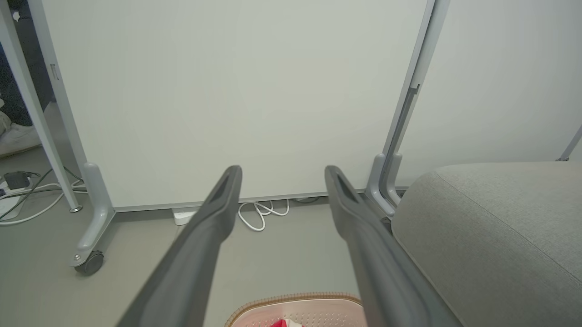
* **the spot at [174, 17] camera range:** 20.5 inches
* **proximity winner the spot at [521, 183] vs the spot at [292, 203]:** The spot at [521, 183]
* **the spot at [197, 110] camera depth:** 24.9 inches
